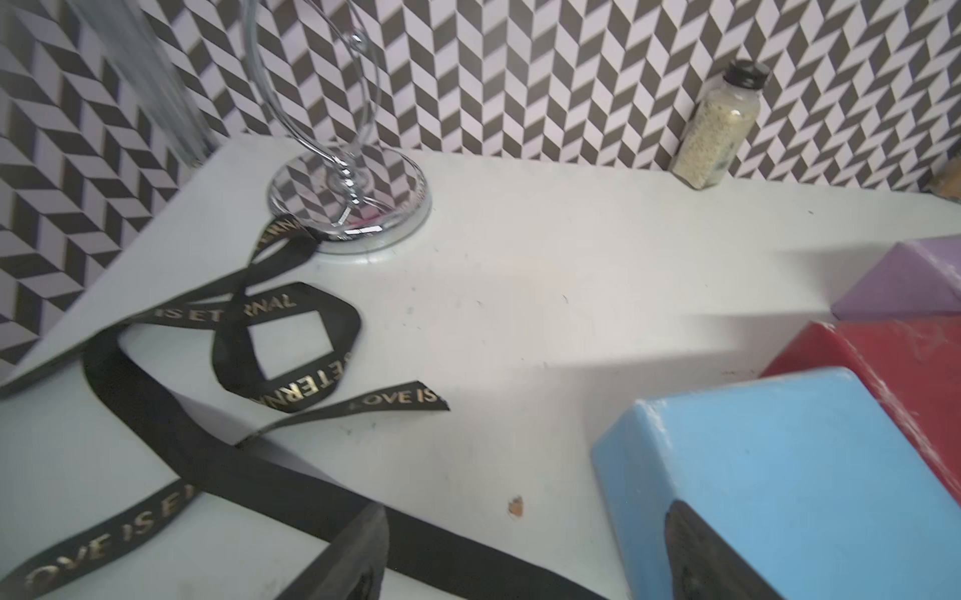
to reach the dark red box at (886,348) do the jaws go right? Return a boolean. true
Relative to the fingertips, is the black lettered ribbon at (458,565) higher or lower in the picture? lower
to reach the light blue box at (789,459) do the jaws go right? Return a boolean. true
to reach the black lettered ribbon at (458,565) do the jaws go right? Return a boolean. false
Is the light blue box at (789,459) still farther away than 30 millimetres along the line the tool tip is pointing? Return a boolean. true
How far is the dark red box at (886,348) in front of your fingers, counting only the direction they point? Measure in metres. ~0.102 metres
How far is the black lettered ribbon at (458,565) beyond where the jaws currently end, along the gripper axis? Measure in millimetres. ~43 millimetres
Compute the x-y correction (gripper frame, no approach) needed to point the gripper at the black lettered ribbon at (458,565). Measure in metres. left 0.022 metres, then down 0.110 metres
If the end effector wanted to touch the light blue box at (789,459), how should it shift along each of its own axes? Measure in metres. right 0.136 metres, then down 0.041 metres, then forward 0.050 metres
